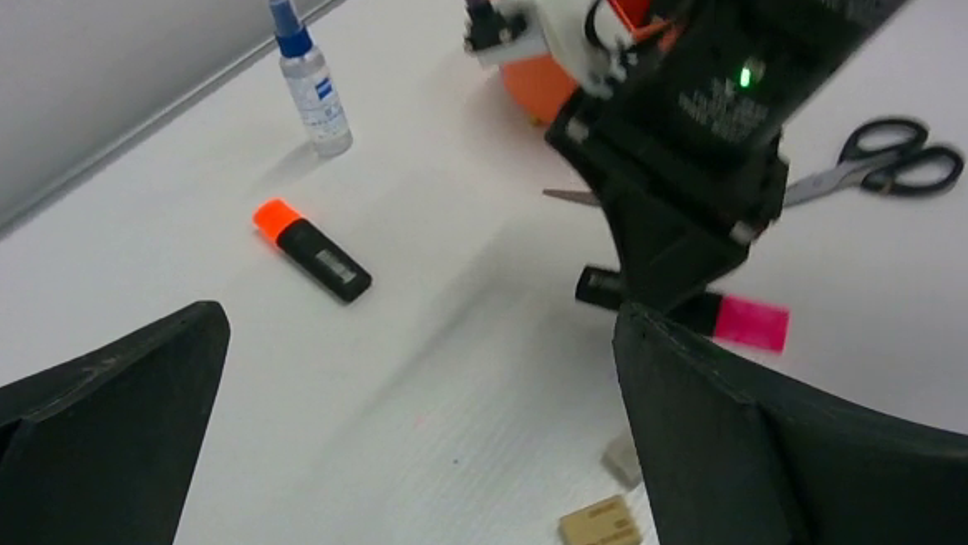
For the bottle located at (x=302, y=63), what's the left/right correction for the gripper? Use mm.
left 89 millimetres
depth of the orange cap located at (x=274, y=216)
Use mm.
449 millimetres
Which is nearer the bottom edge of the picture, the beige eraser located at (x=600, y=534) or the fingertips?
the beige eraser located at (x=600, y=534)
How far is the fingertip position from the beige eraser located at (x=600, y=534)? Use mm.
202 millimetres
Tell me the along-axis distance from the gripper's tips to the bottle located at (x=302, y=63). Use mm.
293 millimetres
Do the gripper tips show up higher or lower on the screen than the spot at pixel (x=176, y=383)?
higher
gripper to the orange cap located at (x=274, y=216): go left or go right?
left
